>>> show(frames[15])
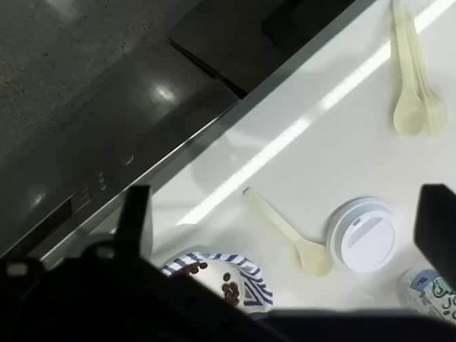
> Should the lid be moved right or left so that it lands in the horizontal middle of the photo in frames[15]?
left
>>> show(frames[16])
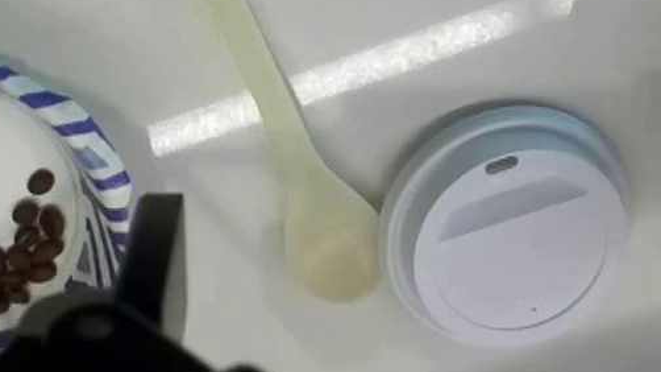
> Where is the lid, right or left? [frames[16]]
right
